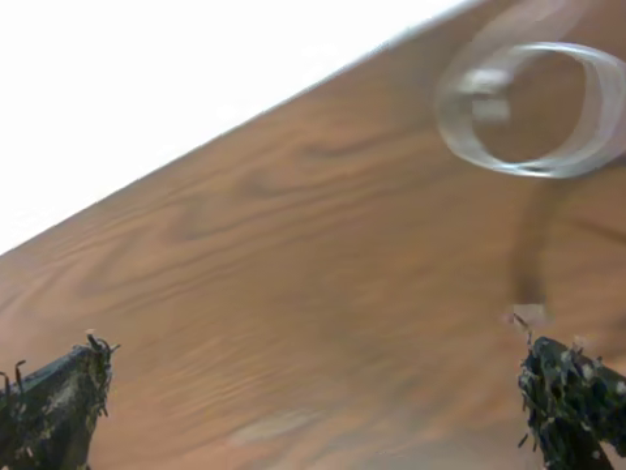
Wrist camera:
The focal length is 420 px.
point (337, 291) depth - 15.0 inches
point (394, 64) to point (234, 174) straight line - 7.8 inches
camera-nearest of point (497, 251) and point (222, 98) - point (497, 251)
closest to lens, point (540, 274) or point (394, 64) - point (540, 274)
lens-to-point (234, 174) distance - 17.9 inches
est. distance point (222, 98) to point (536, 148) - 11.7 inches
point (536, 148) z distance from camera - 13.9 inches
